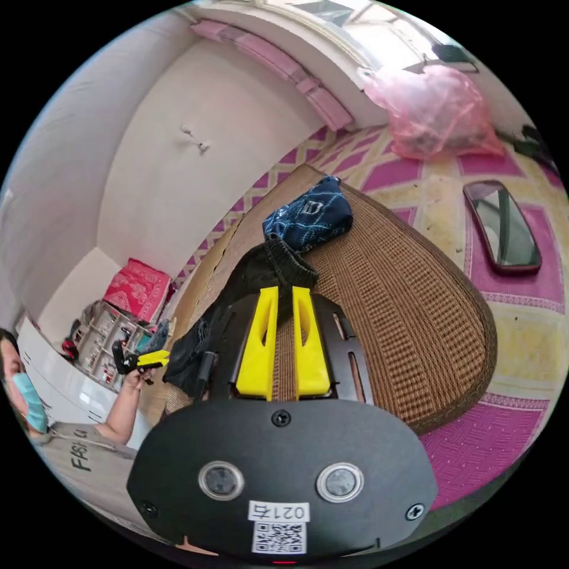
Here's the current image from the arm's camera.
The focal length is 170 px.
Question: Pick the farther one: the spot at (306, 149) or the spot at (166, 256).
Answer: The spot at (166, 256)

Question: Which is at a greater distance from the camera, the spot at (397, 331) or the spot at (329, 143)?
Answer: The spot at (329, 143)

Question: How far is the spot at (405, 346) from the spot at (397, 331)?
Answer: 0.1 ft

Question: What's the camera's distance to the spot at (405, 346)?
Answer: 0.8 ft

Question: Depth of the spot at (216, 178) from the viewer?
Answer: 6.5 ft

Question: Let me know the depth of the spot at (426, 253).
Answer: 1.0 ft

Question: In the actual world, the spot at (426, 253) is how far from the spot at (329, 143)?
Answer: 7.6 ft

